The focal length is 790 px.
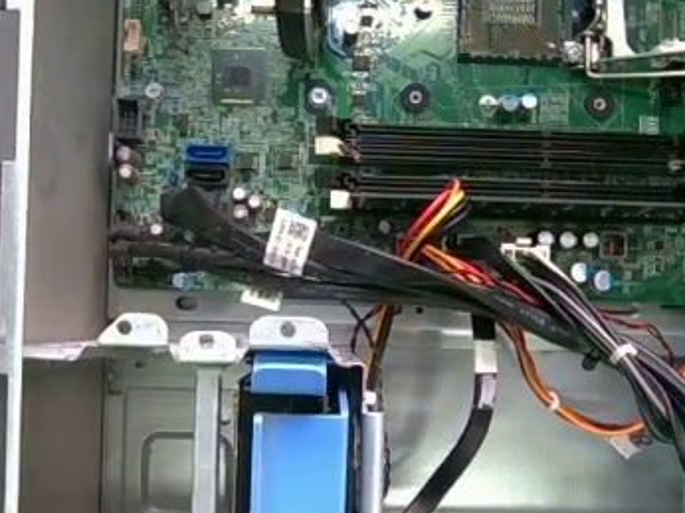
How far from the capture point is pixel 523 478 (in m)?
0.328

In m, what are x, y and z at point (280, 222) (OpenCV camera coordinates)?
(-0.019, -0.010, 0.238)

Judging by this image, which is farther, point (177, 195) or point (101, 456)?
point (101, 456)

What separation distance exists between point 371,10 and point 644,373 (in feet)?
0.580

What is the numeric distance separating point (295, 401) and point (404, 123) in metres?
0.173

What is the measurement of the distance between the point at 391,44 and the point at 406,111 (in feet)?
0.092

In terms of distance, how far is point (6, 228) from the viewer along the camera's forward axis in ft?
0.533

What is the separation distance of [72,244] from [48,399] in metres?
0.052

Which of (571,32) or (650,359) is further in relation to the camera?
(571,32)

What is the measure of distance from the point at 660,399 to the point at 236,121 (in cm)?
18.8

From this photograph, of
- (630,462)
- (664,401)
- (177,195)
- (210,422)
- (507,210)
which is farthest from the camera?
(630,462)

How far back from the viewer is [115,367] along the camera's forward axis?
320 mm

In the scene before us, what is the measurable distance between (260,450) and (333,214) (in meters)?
0.159

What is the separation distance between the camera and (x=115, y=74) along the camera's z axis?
318 mm

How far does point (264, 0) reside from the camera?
12.66 inches

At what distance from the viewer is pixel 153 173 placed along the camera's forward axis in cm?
31.4

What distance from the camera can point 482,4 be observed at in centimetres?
32.5

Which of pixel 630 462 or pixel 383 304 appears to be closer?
pixel 383 304

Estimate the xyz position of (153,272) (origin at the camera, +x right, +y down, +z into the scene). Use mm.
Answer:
(-73, 6, 304)

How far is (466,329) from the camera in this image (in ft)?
1.082

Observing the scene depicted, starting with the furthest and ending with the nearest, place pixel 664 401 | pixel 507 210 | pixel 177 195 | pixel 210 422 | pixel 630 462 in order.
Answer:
pixel 630 462
pixel 507 210
pixel 177 195
pixel 664 401
pixel 210 422

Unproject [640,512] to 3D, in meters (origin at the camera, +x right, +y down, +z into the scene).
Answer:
(0.127, 0.109, 0.329)

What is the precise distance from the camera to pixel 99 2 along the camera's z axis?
0.977 feet
